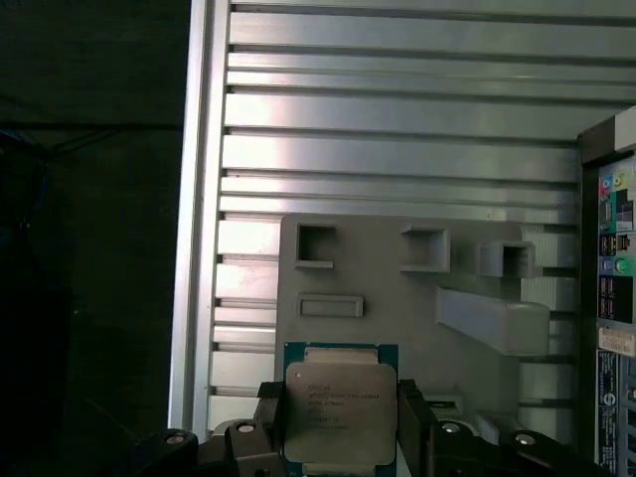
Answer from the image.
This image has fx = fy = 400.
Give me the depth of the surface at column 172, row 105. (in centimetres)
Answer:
123.3 cm
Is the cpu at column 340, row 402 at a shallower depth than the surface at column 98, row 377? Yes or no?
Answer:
yes
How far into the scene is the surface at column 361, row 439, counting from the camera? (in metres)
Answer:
0.148 m
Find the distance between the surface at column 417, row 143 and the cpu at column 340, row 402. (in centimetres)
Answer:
27.9 cm
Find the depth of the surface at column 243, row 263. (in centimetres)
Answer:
36.3 cm
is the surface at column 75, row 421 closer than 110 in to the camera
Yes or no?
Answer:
yes
